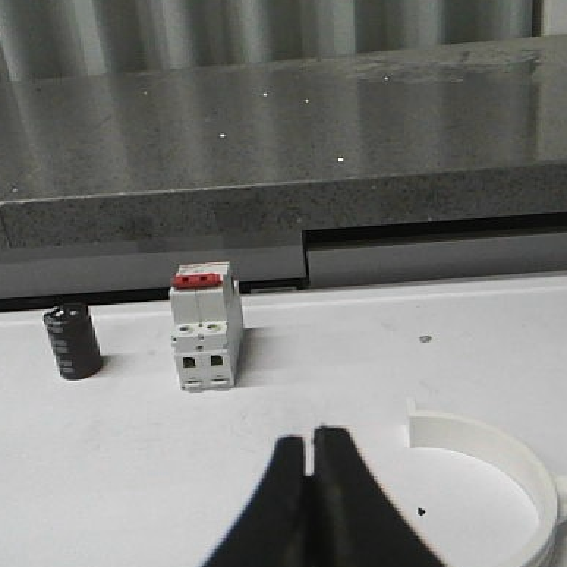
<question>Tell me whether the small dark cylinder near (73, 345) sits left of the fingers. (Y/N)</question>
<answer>Y</answer>
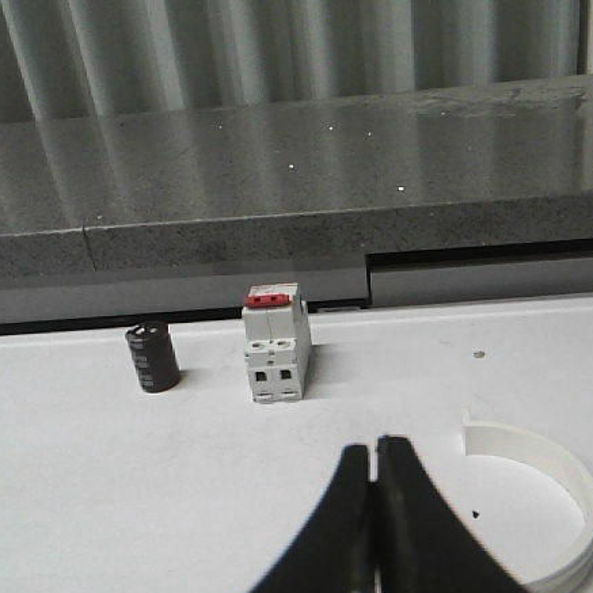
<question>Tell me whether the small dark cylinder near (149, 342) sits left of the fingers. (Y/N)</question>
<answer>Y</answer>
